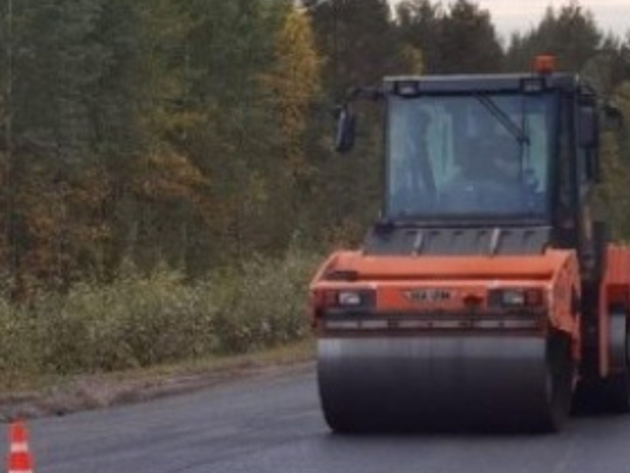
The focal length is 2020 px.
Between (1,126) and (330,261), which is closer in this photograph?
(330,261)

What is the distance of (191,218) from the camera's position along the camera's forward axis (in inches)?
2594

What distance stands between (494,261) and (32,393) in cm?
612

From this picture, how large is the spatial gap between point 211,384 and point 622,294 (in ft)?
19.4

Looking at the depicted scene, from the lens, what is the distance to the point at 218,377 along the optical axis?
73.3 feet

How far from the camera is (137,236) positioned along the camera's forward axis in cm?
5895

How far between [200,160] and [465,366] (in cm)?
5284

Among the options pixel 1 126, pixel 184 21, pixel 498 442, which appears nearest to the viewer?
pixel 498 442

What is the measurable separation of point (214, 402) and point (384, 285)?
4.43m

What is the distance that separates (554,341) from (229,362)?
349 inches

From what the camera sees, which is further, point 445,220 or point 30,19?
point 30,19

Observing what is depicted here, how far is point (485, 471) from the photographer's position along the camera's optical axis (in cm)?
1345

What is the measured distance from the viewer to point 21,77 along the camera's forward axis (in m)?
55.2

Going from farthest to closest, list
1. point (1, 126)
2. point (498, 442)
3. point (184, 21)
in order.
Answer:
point (184, 21)
point (1, 126)
point (498, 442)

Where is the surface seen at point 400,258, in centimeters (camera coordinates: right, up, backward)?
(67, -18, -1585)

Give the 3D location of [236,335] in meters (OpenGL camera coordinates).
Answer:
(-1.05, -1.32, -27.12)

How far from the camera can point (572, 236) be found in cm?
1642

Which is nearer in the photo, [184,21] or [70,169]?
[70,169]

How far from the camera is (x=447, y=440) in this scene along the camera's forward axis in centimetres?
1536

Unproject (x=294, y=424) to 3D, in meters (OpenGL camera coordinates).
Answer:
(-0.17, -1.57, -16.82)

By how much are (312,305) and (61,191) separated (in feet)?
138

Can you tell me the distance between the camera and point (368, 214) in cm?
6655

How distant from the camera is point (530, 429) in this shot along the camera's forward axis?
51.1ft
